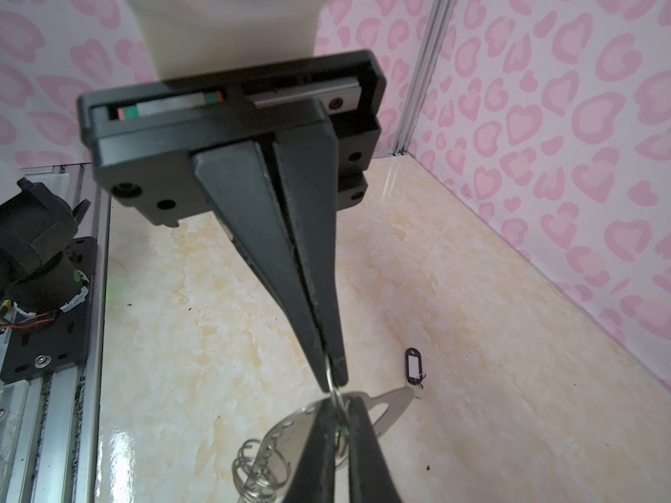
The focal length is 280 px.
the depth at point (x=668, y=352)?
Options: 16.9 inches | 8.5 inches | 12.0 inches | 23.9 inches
16.9 inches
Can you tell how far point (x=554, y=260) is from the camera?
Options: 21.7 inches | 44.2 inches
21.7 inches
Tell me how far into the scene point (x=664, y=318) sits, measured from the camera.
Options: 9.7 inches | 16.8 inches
16.8 inches
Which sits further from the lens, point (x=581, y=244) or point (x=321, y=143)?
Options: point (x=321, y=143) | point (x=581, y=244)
point (x=581, y=244)
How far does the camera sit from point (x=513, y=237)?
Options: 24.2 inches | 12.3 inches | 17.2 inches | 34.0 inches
24.2 inches
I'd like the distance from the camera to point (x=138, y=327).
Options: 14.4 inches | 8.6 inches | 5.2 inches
14.4 inches
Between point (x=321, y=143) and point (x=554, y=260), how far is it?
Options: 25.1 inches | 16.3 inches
25.1 inches
